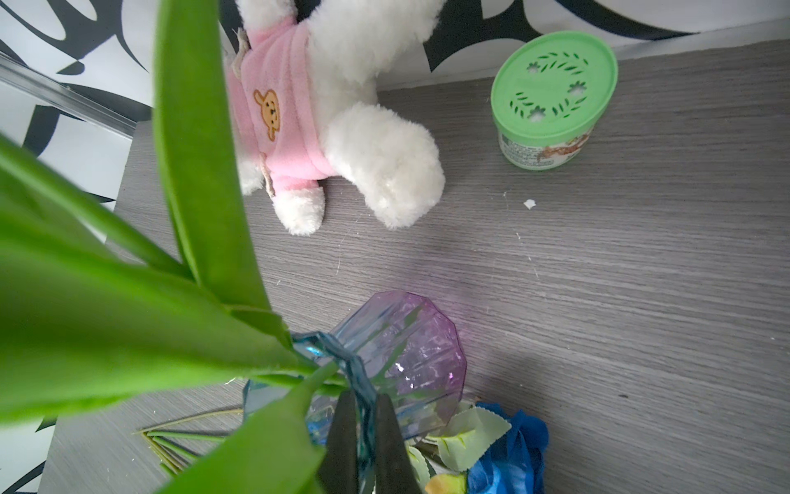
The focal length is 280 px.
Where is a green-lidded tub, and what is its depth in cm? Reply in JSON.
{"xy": [551, 98], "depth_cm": 17.3}
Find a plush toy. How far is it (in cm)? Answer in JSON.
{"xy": [333, 128], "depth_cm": 22.4}
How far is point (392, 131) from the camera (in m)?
0.191
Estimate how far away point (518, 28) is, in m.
0.223
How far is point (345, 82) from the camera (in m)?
0.214
